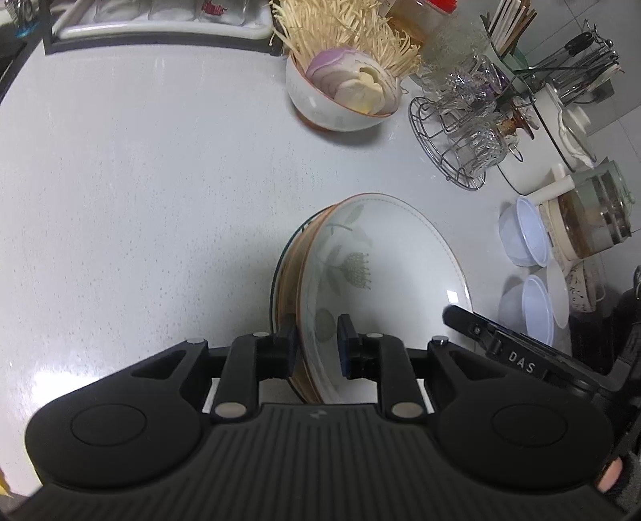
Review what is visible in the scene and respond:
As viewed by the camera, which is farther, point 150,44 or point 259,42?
point 259,42

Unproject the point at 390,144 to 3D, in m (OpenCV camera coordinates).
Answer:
(0.085, -0.130, 0.342)

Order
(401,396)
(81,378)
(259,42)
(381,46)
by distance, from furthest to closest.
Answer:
(259,42), (381,46), (81,378), (401,396)

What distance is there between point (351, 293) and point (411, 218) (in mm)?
73

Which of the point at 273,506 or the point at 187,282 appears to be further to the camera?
the point at 187,282

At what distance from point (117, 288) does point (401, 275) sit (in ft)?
0.69

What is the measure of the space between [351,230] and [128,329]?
6.48 inches

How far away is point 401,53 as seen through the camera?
258 mm

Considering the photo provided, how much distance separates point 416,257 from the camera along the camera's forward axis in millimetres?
233

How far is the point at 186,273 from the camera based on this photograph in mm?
196

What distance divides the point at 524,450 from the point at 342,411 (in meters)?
0.04

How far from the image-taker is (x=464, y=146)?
0.34 m

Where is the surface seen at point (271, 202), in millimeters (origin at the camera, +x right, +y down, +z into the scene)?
(-39, -41, 245)

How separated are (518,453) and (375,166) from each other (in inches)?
12.13

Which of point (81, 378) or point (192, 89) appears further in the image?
point (192, 89)

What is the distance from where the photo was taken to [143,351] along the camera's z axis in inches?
6.54

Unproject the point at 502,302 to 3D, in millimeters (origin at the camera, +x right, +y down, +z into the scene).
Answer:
(247, 67, 351)

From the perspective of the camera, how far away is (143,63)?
0.22 meters

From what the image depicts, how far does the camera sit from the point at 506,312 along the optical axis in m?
0.34

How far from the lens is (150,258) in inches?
7.36

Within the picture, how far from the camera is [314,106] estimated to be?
240mm

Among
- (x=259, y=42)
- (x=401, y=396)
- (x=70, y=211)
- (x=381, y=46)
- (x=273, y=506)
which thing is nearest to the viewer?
(x=273, y=506)

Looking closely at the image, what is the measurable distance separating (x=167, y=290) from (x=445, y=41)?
507mm
